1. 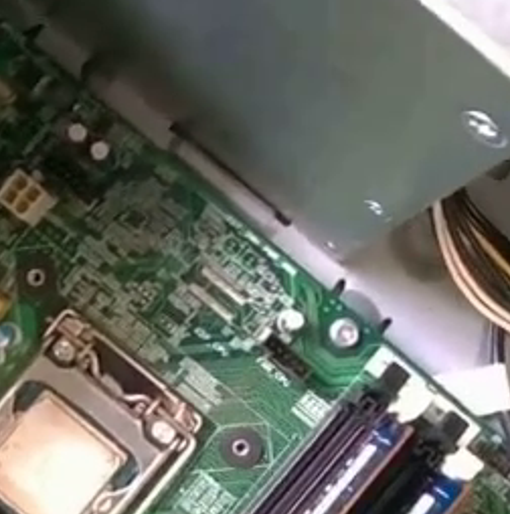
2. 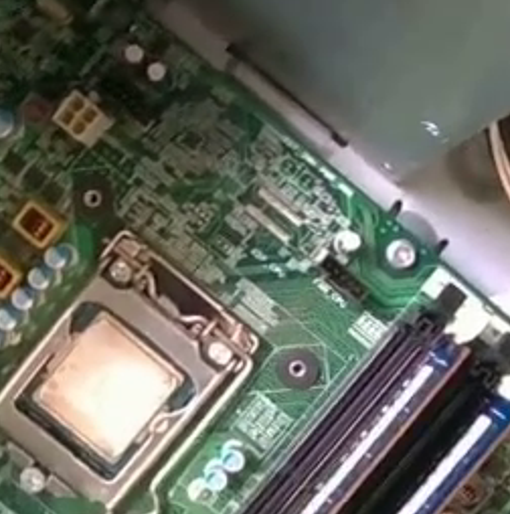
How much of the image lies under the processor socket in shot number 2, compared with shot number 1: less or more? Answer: More
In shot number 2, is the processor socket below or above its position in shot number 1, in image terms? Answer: Above
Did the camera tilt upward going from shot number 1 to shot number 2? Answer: No
